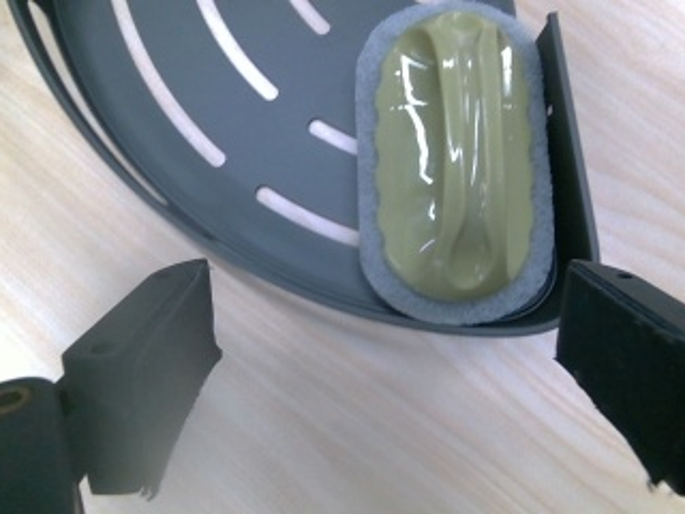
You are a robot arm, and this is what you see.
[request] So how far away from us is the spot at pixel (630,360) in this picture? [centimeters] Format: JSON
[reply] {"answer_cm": 7.6}
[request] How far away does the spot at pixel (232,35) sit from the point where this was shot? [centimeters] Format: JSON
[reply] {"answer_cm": 22.6}
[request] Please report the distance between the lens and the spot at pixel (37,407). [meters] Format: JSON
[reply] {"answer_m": 0.061}
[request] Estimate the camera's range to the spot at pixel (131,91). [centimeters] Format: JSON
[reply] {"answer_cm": 22.7}
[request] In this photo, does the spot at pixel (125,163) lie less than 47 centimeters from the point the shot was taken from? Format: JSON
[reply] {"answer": true}
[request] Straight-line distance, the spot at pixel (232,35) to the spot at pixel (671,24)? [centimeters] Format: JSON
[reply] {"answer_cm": 20.8}
